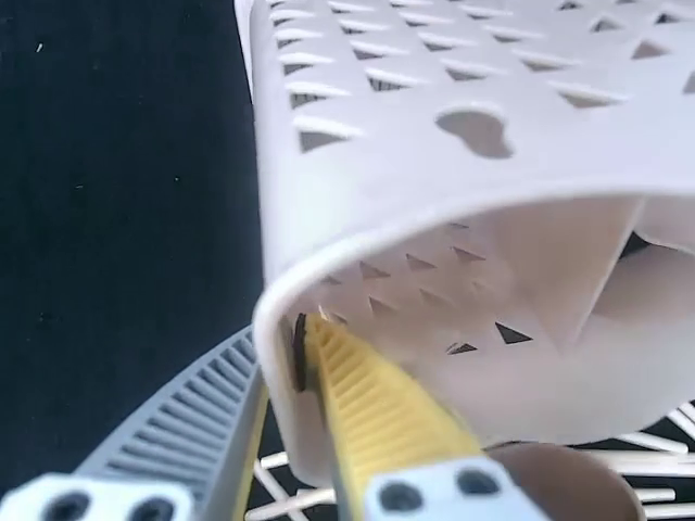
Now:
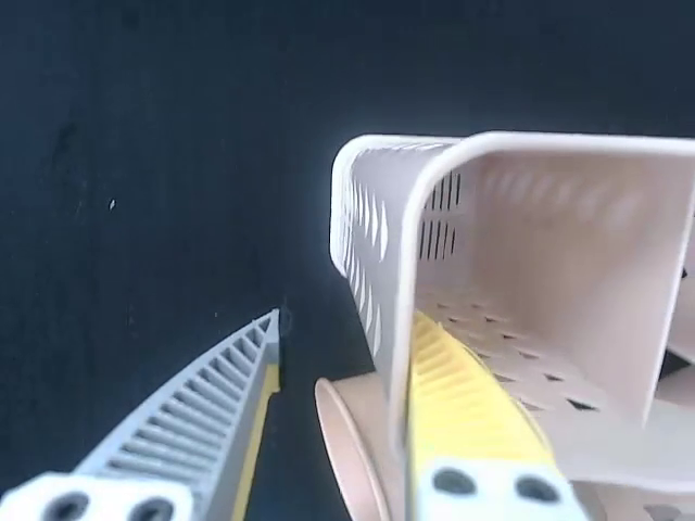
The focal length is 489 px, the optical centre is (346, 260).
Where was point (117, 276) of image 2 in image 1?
[74, 135]
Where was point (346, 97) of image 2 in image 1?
out of view
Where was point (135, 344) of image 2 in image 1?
[102, 213]
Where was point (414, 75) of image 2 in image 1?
out of view
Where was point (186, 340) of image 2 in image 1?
[159, 209]
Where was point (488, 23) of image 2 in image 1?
out of view
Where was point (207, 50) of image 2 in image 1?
out of view
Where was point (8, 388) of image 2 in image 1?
out of view
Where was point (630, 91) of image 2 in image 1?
out of view
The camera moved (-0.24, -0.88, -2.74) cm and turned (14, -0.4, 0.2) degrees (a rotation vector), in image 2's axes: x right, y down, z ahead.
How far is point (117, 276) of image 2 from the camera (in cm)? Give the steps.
Match in image 1: (74, 135)
Lens distortion: small
Corrected for the turn = (74, 135) rotated by (-14, 0.4, -0.2) degrees = (87, 258)
Disparity in x = 87 − 117 = -30 px
Pixels from centre = 87 − 346 = -259 px
Depth = (focal length × move right − pixels from centre × move ahead) / disparity = (489 × (-0.24) − (-259) × (-2.74)) / (-30) = (-117.36 − 709.66) / (-30) = -827.02 / (-30) = 27.6 cm
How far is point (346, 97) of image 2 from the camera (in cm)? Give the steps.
Match in image 1: out of view, so can't triangulate
Estimated depth ≈ 28.1 cm
